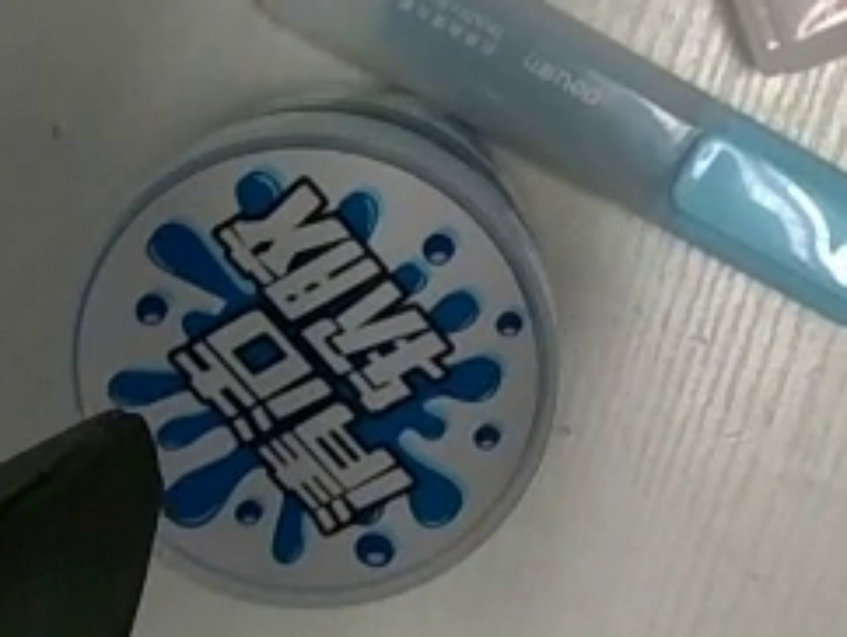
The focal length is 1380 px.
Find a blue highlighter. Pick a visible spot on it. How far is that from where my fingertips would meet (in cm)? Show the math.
Where the fingertips would meet: pixel (513, 453), depth ≈ 14.9 cm
Blue highlighter: pixel (589, 103), depth ≈ 22.6 cm
Forward = object depth - fingertip depth = 22.6 - 14.9 = 7.7 cm
Right of the fingertips ≈ 0.9 cm
Down from the fingertips ≈ -4.9 cm
Straight-line distance = √(forward² + right² + down²) = √(7.7² + 0.9² + (-4.9)²) = 9.2 cm
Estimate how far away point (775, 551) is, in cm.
25.8
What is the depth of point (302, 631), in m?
0.254
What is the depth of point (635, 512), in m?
0.254
